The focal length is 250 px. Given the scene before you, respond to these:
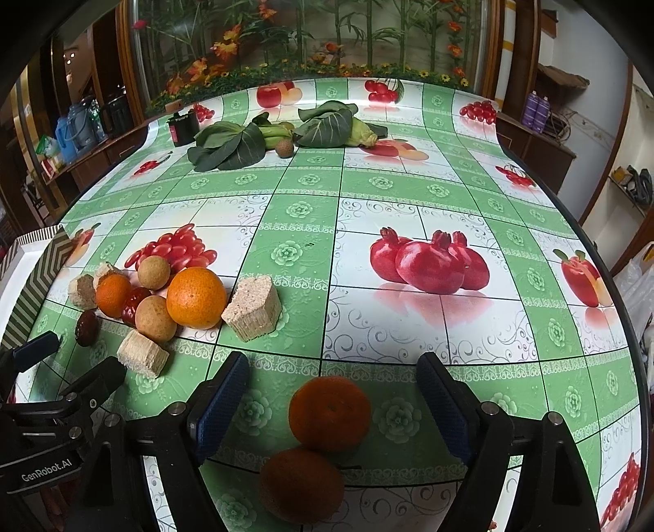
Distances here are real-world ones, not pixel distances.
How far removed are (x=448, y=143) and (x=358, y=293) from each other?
13.24 inches

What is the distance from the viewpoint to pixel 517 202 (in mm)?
221

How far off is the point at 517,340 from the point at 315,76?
1238 millimetres

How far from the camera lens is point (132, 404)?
0.328 ft

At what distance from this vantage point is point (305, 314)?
5.40 inches

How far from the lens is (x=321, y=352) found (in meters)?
0.124

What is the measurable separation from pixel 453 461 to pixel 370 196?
0.203 metres

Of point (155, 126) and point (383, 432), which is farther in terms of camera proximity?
point (155, 126)

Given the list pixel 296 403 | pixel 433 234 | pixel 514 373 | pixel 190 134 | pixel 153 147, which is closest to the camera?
pixel 296 403

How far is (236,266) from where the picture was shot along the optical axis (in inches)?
6.23

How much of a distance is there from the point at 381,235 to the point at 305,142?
0.182 meters

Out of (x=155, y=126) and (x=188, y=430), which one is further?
(x=155, y=126)

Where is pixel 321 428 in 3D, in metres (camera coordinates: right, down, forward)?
(-0.003, 0.050, 0.082)

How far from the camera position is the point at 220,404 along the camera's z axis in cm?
7.9

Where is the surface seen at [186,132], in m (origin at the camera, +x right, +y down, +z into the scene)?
(-0.253, -0.282, 0.329)

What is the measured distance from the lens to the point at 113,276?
0.128 meters

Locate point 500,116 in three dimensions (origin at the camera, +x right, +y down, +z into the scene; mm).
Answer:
(852, -867, 802)

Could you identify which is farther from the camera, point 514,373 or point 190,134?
point 190,134

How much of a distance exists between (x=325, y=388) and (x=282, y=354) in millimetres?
39

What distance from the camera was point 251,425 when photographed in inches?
3.97

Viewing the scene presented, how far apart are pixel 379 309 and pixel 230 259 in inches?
4.07

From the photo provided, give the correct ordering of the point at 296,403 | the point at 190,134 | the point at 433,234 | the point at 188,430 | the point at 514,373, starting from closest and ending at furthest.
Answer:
the point at 188,430 → the point at 296,403 → the point at 514,373 → the point at 433,234 → the point at 190,134

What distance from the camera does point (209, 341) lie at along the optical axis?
0.127 metres
